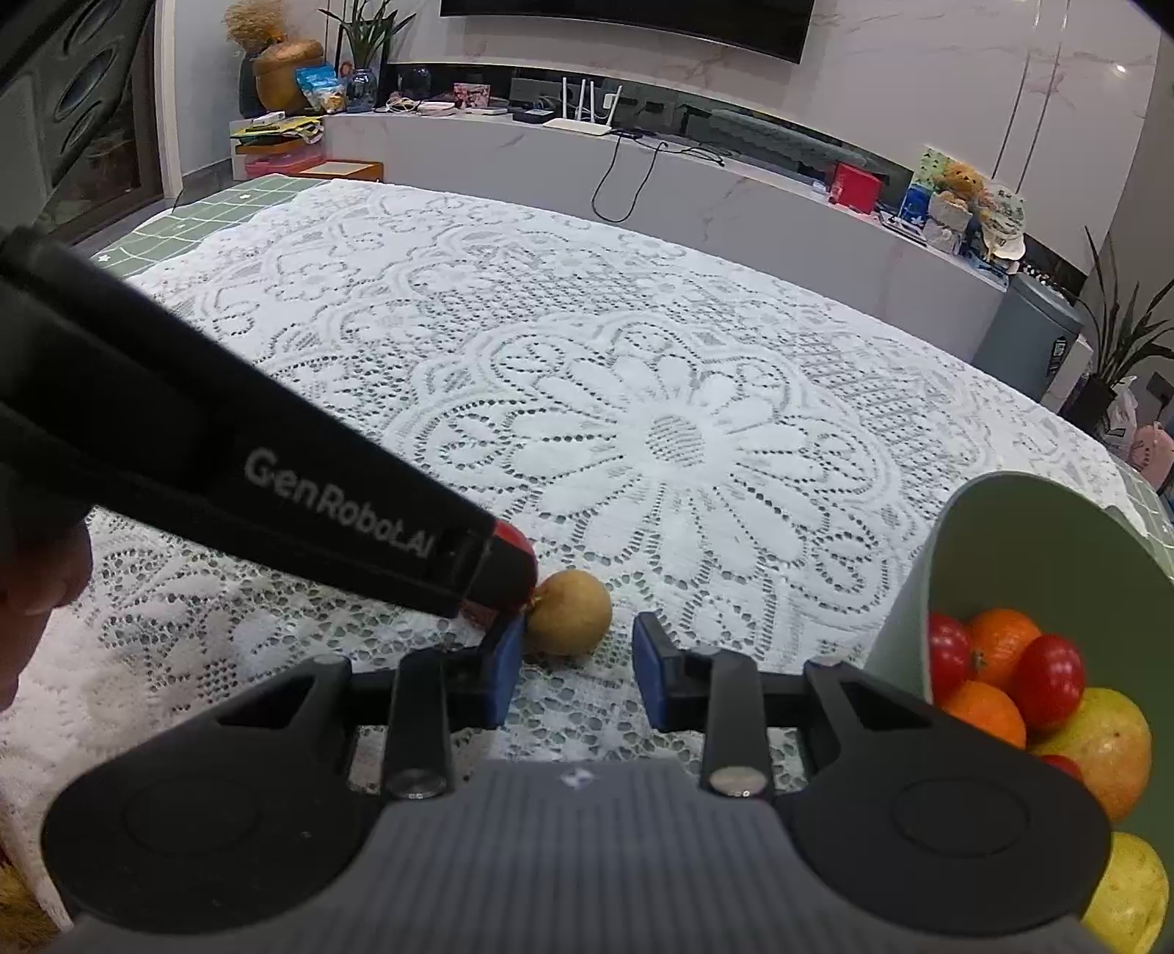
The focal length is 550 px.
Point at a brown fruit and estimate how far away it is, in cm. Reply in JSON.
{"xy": [569, 611], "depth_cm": 15.4}
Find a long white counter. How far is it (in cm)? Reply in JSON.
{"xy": [661, 177], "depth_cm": 139.7}
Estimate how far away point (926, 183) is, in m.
1.255
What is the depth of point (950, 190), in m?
1.209
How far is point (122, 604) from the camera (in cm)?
15.1
